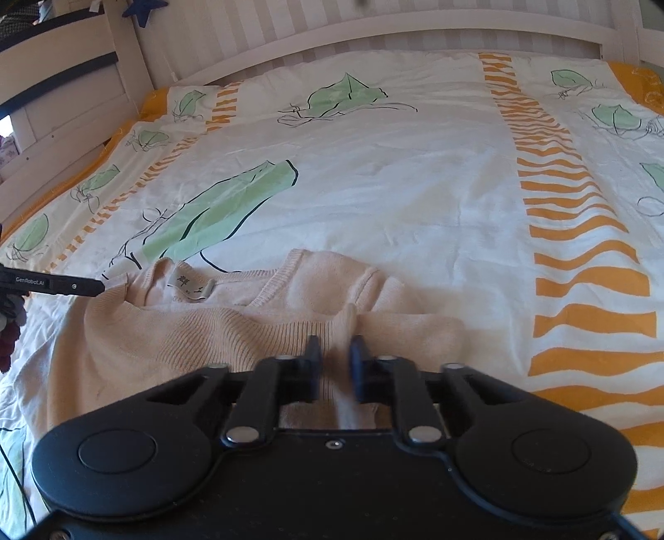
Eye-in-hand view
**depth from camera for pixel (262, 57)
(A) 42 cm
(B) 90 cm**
B

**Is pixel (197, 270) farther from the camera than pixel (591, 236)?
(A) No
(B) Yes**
B

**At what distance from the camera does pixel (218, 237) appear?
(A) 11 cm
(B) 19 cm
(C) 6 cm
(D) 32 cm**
D

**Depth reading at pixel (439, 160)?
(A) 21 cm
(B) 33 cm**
B

